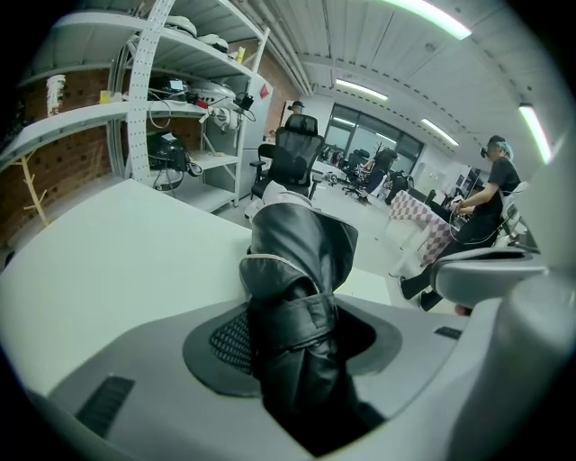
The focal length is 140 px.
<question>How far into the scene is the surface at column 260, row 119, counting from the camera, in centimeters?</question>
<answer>It's about 137.8 cm away.</answer>
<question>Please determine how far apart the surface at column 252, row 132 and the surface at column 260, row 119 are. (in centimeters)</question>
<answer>About 23.8 cm apart.</answer>
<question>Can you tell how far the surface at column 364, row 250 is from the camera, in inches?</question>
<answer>Looks like 63.7 in.</answer>
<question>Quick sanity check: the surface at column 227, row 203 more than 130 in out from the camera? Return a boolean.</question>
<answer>False</answer>
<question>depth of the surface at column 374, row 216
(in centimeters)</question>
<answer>The depth is 269.1 cm.</answer>
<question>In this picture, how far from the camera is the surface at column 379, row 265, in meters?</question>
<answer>Roughly 1.455 m.</answer>
